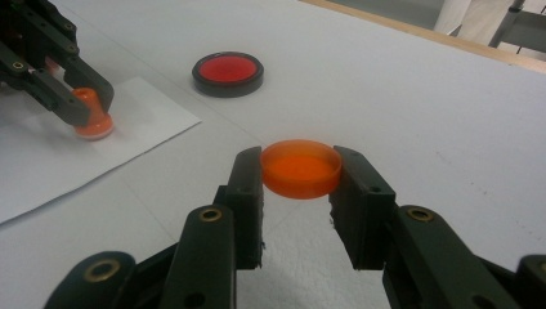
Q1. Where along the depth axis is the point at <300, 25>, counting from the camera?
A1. 0.390 meters

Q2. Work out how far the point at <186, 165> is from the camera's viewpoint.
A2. 0.195 meters

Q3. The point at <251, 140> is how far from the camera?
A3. 0.215 meters

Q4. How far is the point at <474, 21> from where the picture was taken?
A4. 1.962 meters

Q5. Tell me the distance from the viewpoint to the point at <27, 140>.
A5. 0.210 meters

